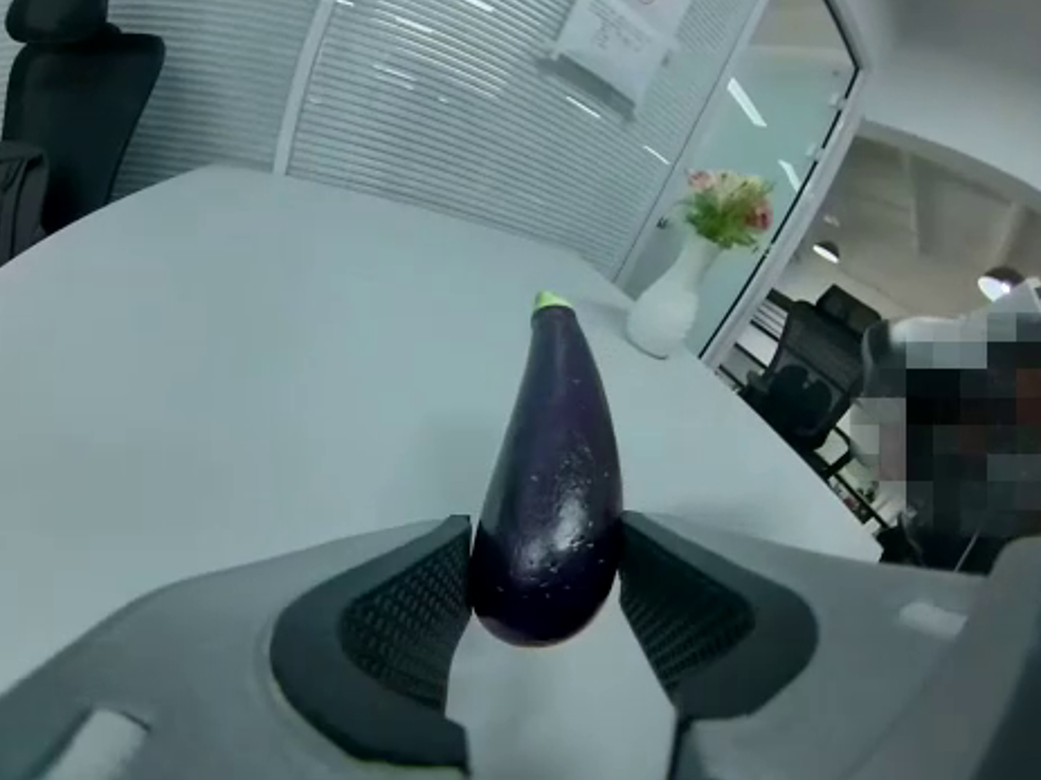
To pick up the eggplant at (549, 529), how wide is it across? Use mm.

40 mm

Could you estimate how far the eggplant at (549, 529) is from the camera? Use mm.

89 mm

